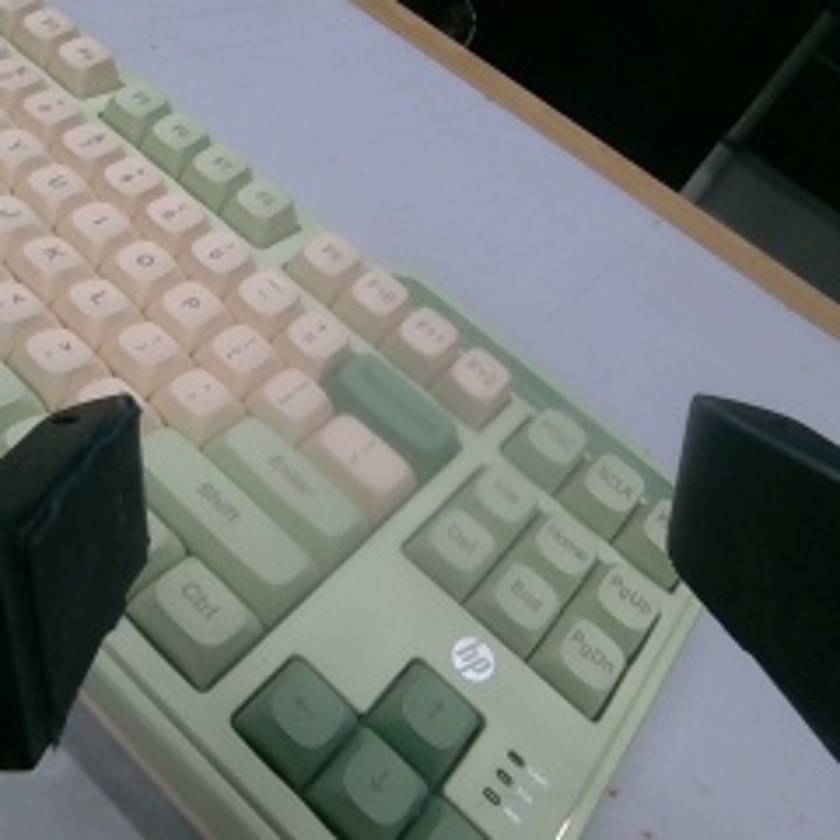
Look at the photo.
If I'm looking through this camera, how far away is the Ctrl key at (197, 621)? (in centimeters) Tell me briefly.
About 14.9 cm from the camera.
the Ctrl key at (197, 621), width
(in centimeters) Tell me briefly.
Probably around 2.1 cm.
